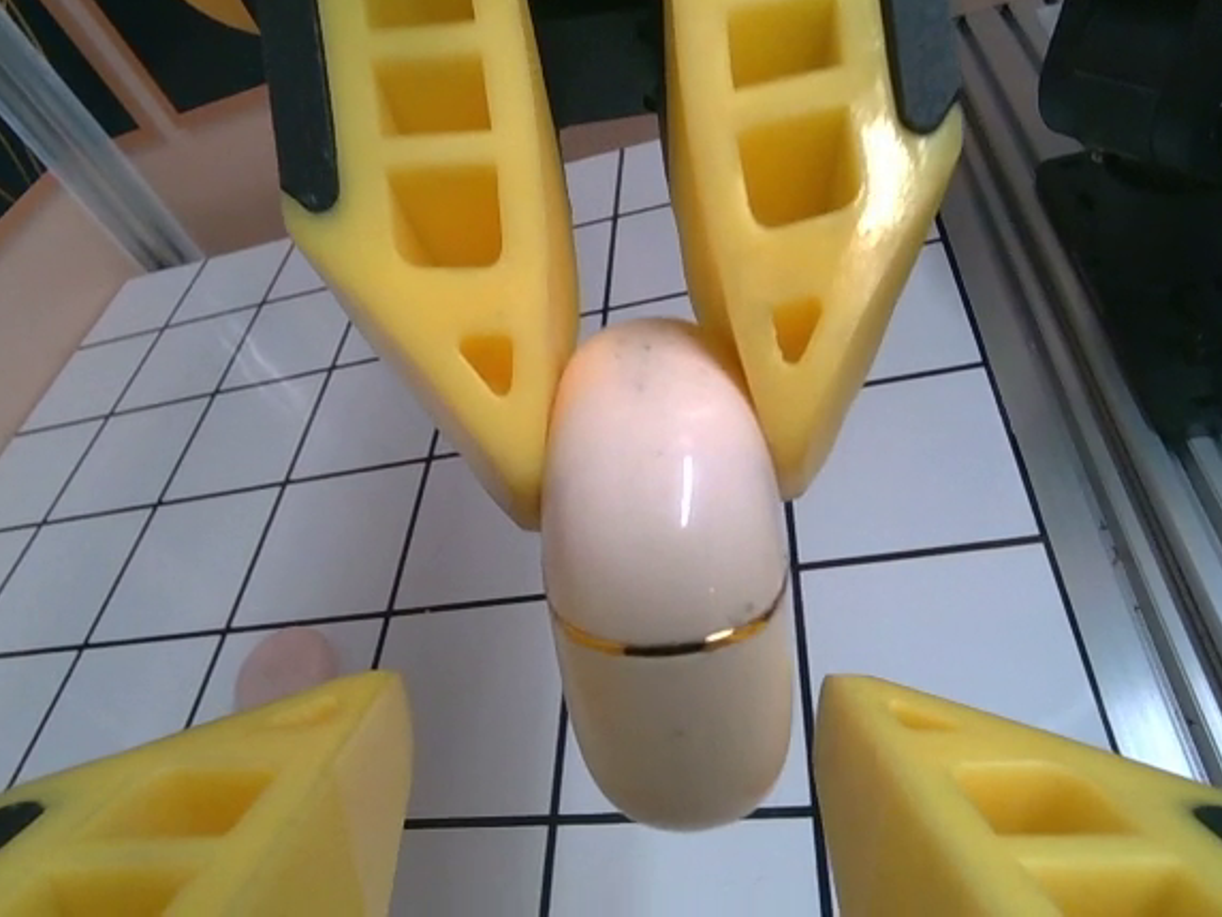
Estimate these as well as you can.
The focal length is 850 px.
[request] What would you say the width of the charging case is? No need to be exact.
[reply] 0.02 m.
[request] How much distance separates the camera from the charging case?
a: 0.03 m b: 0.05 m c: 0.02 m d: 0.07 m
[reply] d: 0.07 m
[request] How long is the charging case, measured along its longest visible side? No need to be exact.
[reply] 0.05 m.
